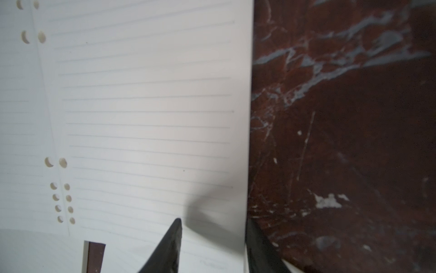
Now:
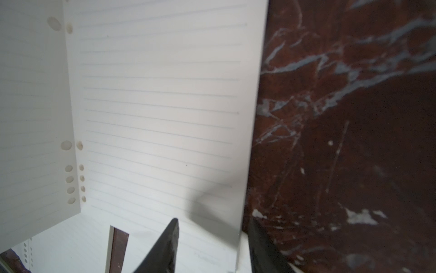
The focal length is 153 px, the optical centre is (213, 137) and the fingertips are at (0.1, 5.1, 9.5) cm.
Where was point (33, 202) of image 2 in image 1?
out of view
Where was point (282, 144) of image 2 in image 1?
[256, 135]
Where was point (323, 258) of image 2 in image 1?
[296, 243]
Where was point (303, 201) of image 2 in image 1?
[276, 189]
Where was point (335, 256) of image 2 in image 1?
[306, 239]
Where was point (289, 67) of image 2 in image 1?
[261, 60]
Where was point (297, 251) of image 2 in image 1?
[273, 238]
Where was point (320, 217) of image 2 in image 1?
[292, 204]
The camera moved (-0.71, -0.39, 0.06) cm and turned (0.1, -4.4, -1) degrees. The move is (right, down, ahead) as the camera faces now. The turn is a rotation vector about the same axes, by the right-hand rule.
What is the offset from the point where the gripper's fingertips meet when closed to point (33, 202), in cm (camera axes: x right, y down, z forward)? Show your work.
Same point in image 1: out of view, so can't triangulate
Depth by eye: about 12.1 cm
Right of the camera: about -14.2 cm
Down from the camera: about 4.8 cm
Offset = (right, down, depth) - fingertips = (-14.2, 4.8, 12.1) - (0.1, 5.1, 9.5) = (-14.3, -0.3, 2.6) cm
Would the fingertips close on that exact spot? no
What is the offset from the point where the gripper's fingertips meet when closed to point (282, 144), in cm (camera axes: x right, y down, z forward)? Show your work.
Same point in image 1: (256, 135)
Lens distortion: small
Without the rotation = (256, 135) rotated by (-0.1, 4.4, 1) degrees = (269, 136)
Parallax in x = 269 - 282 = -13 px
Pixels from centre = 269 - 213 = 56 px
Depth = (focal length * move right - pixels from centre * move ahead) / parallax = (153 * (-0.71) - 56 * 0.06) / (-13) = (-108.63 - 3.36) / (-13) = -111.99 / (-13) = 8.6 cm
Right of the camera = (x - centre x) * depth / focal length = (282 - 213) * 8.6 / 153 = 3.9 cm
Down from the camera = (y - centre y) * depth / focal length = (144 - 137) * 8.6 / 153 = 0.4 cm
Offset = (right, down, depth) - fingertips = (3.9, 0.4, 8.6) - (0.1, 5.1, 9.5) = (3.8, -4.7, -0.9) cm
Would the fingertips close on that exact spot? no
